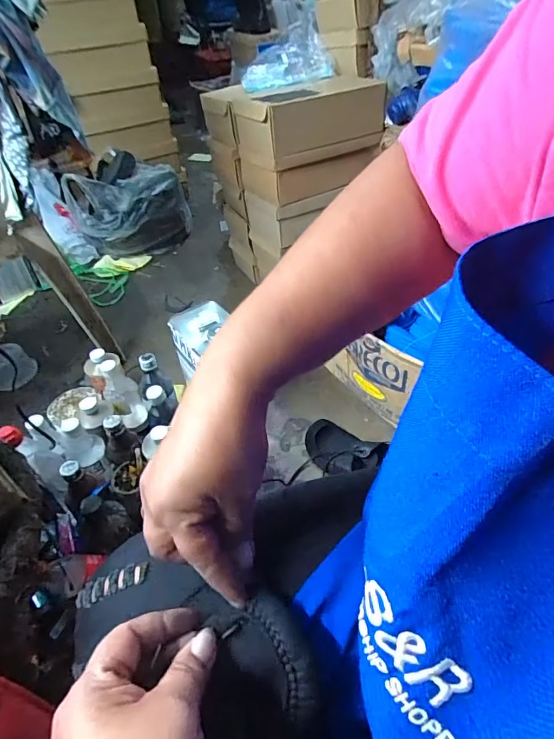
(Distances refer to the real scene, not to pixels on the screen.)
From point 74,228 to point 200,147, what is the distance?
4.192 ft

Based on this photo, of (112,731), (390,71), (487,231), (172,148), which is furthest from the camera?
(172,148)

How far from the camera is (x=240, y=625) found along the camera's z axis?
0.835 feet

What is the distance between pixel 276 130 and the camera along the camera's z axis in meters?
0.893

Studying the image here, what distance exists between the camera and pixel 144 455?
725mm

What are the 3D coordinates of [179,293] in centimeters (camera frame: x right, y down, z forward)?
(-31.8, -24.9, 140.5)

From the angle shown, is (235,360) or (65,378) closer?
(235,360)

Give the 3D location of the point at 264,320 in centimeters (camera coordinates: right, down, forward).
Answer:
(-0.7, -2.8, 24.5)

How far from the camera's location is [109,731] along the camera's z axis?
183 mm

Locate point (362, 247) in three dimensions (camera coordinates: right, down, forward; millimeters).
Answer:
(50, -71, 250)

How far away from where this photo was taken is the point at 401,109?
0.959m

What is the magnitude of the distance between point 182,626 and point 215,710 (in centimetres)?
7.3

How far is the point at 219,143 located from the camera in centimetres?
111.6

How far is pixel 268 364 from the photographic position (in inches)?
9.63

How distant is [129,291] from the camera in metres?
1.327

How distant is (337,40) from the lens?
106.8cm

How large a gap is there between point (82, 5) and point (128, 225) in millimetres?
691

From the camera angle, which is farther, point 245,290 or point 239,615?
point 245,290

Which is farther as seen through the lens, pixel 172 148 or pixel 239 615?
pixel 172 148

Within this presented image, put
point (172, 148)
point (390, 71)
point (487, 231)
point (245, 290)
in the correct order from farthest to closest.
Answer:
point (172, 148), point (245, 290), point (390, 71), point (487, 231)

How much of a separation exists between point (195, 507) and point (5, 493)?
35.1 cm

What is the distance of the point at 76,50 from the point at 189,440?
1647mm

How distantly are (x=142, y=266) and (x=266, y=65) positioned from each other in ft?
2.289
